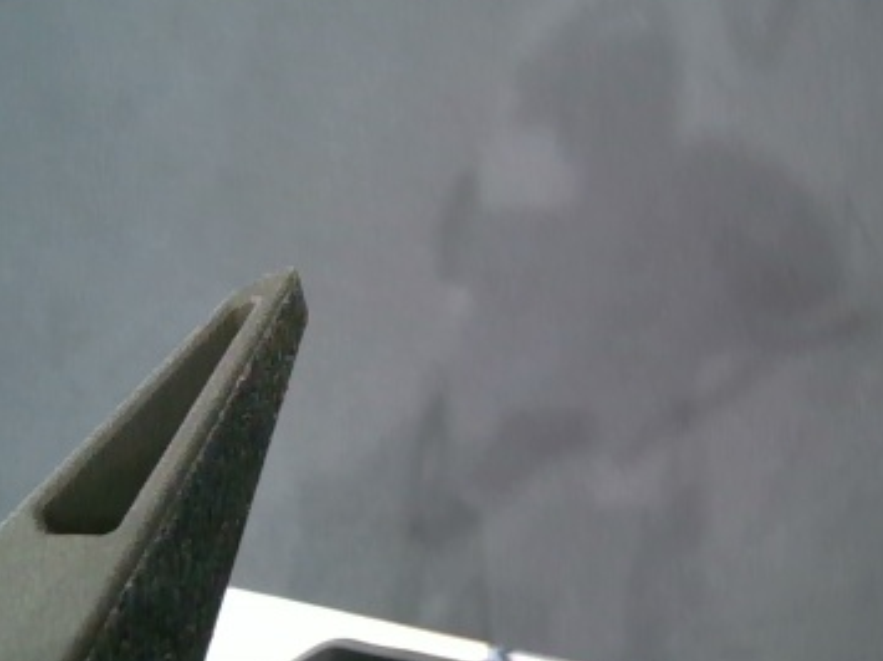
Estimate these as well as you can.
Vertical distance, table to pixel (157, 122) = 0.0 cm
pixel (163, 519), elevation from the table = 25.3 cm
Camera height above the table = 31.6 cm
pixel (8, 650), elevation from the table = 26.9 cm
